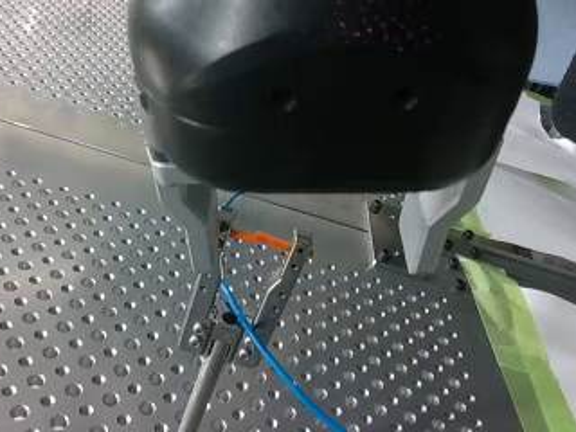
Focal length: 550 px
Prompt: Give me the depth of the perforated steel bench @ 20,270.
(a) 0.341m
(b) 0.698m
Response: (a) 0.341m

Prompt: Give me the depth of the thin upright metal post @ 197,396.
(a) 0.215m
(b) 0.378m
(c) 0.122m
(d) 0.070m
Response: (a) 0.215m

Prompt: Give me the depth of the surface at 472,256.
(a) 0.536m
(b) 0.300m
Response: (a) 0.536m

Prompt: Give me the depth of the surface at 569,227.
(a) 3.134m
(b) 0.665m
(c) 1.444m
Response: (b) 0.665m

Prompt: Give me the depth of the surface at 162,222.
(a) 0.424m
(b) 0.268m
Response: (a) 0.424m

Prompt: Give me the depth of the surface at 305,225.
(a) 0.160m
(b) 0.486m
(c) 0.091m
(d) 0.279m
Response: (b) 0.486m

